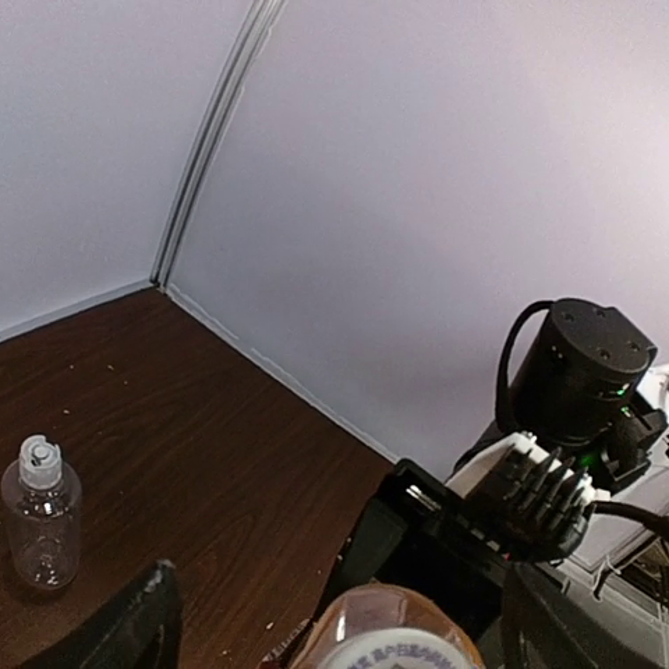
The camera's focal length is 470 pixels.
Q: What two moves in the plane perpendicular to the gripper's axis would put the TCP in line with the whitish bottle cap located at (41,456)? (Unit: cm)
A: Left: 21.1 cm, down: 9.8 cm
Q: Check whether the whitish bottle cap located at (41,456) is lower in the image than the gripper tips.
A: No
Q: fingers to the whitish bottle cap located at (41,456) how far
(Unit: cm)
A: About 28.2 cm
